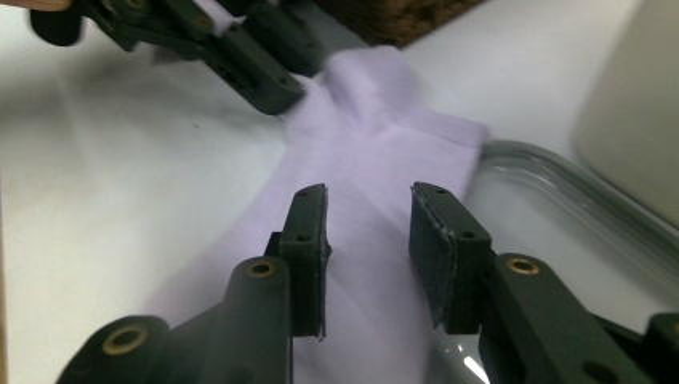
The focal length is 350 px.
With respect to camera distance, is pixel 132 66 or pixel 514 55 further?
pixel 132 66

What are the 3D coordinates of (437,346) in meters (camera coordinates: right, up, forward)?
(0.028, -0.043, 0.097)

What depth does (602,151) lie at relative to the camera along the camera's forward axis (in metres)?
0.120

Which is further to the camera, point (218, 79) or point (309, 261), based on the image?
point (218, 79)

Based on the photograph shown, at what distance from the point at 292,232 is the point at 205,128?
11.7 centimetres

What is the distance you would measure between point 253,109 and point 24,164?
0.119 metres

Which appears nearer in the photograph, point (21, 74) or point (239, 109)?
point (239, 109)

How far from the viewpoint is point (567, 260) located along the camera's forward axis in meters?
0.113

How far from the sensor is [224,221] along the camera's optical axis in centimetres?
13.9

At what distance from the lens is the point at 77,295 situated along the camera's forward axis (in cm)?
13.1

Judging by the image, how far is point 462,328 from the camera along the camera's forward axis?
75mm

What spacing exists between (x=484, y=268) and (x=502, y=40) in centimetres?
14.8

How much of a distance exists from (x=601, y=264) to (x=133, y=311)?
15.9 cm

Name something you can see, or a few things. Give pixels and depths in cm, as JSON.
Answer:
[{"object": "fabric", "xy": [369, 264], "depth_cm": 9.9}]

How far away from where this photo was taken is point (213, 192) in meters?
0.147

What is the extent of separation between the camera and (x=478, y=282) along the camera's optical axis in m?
0.071

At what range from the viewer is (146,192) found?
152 millimetres

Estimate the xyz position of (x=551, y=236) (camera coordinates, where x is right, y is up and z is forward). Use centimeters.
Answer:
(7.3, -1.5, 11.8)
